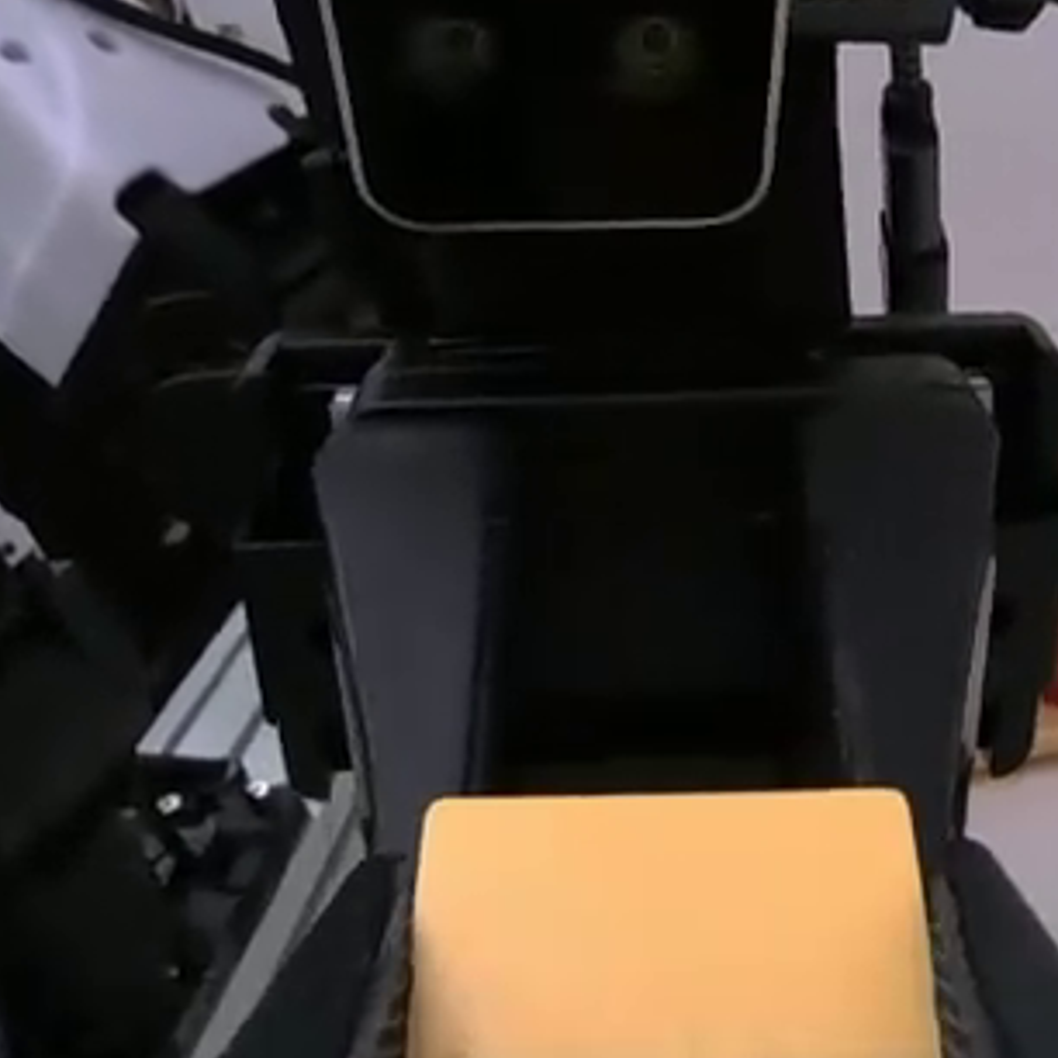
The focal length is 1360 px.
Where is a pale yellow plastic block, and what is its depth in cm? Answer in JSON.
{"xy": [675, 1035], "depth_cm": 7.8}
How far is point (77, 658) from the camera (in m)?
0.395
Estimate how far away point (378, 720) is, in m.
0.118
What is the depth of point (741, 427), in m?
0.144
